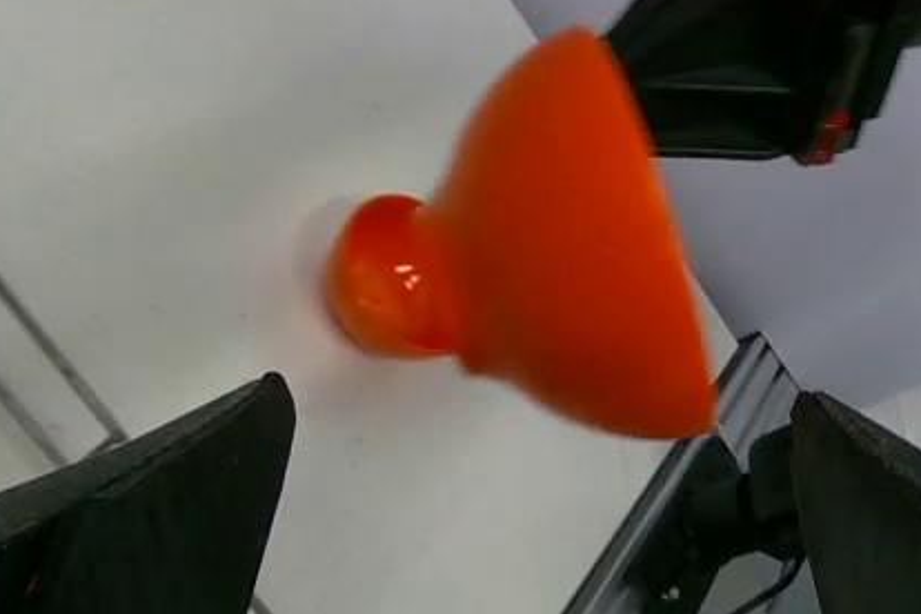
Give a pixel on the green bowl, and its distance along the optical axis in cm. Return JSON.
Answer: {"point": null, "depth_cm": null}
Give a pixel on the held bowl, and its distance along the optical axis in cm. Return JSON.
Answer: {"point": [566, 263], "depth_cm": 19}
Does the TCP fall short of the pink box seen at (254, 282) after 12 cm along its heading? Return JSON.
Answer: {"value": null}
